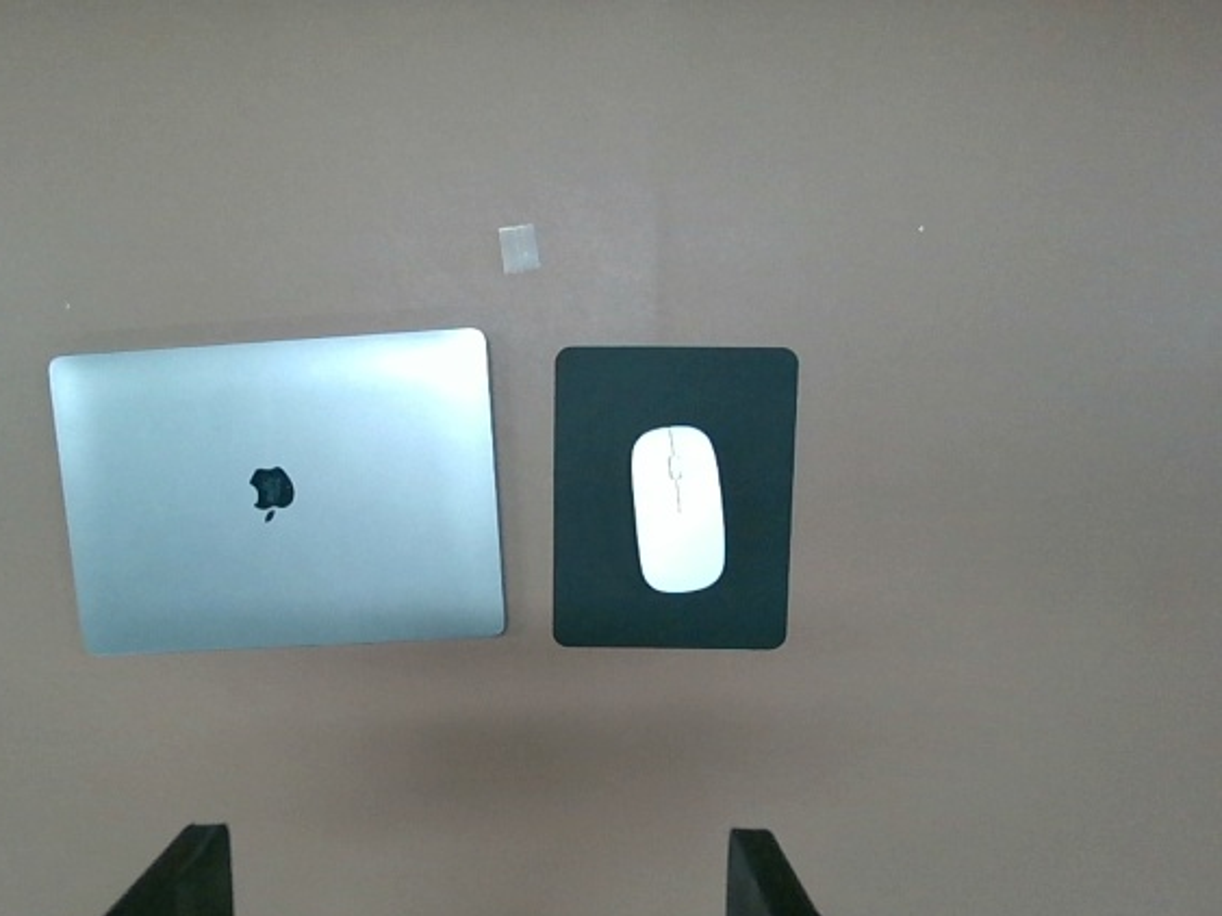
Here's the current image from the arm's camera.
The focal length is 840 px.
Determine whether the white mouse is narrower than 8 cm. yes
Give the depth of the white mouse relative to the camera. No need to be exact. about 57 cm
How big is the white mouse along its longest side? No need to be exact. about 11 cm
